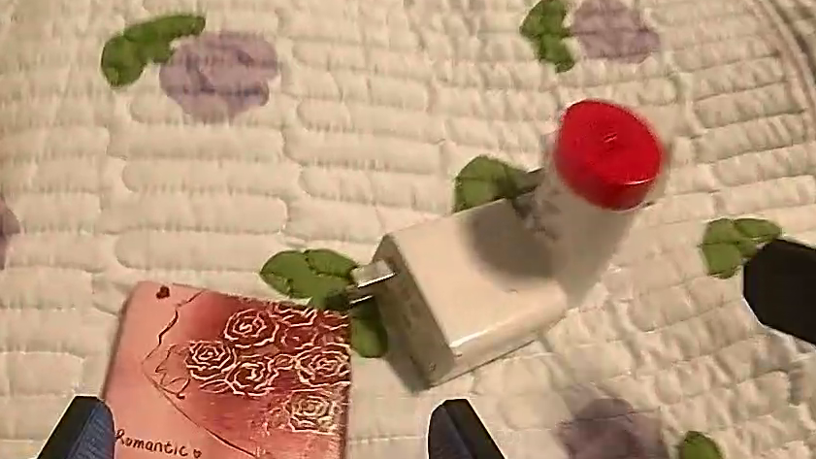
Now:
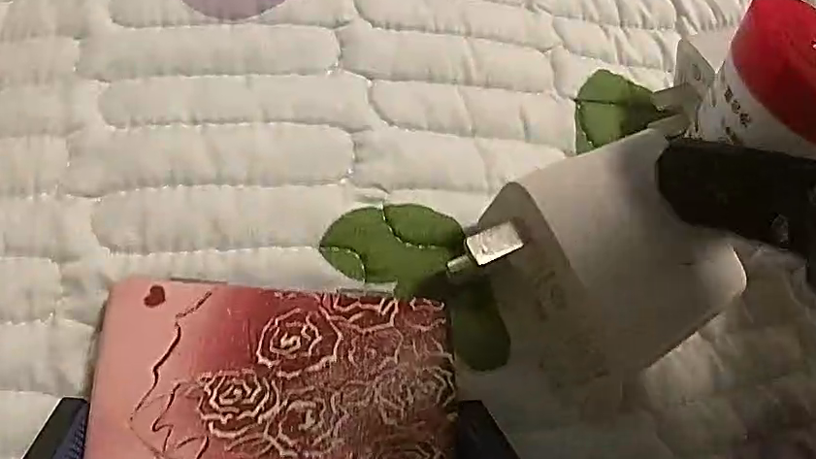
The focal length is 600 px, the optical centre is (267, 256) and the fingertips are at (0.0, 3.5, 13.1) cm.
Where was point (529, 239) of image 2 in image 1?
[397, 272]
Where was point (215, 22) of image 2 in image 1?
[201, 123]
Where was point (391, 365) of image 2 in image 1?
[308, 347]
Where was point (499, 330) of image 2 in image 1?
[381, 332]
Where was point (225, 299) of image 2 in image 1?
[206, 298]
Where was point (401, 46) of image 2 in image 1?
[326, 142]
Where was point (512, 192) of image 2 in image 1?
[386, 241]
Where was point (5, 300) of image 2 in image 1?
[53, 295]
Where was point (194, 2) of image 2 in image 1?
[187, 108]
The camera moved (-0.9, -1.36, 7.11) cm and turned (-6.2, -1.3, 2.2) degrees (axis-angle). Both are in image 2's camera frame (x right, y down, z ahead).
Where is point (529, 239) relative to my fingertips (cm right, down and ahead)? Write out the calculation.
Match in image 1: (397, 272)
Lens distortion: too large to triangulate
Estimated depth ~ 11.7 cm
Right of the camera ~ 5.5 cm
Down from the camera ~ -0.3 cm
From the fingertips = (right, down, depth) - fingertips = (5.5, -0.3, 11.7) - (0.0, 3.5, 13.1) = (5.5, -3.8, -1.4) cm
If I closed now, would that point be between the fingertips? no
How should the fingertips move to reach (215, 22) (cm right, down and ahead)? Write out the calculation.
Match in image 1: (201, 123)
Lens distortion: too large to triangulate
Estimated depth ~ 14.3 cm
Right of the camera ~ -1.3 cm
Down from the camera ~ -5.9 cm
From the fingertips = (right, down, depth) - fingertips = (-1.3, -5.9, 14.3) - (0.0, 3.5, 13.1) = (-1.3, -9.4, 1.2) cm
If I closed now, would that point be between the fingertips? no
